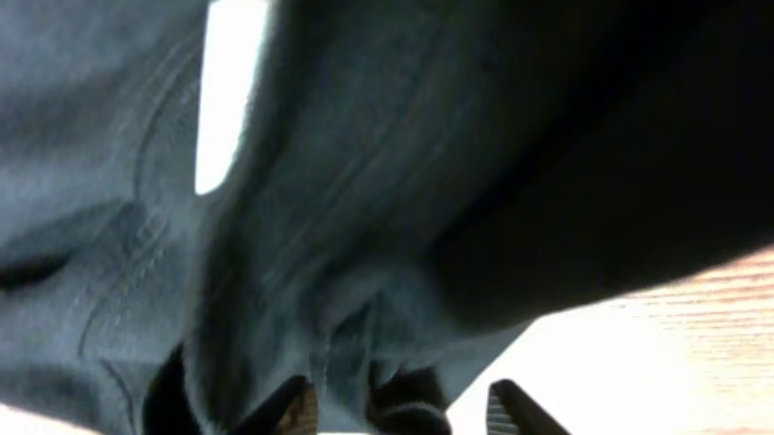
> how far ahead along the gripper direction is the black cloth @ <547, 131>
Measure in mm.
It's 40mm.
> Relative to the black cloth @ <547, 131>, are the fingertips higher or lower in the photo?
In the photo, the fingertips appear lower than the black cloth @ <547, 131>.
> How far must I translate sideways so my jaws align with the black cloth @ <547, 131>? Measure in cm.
Should be 3.4cm right.
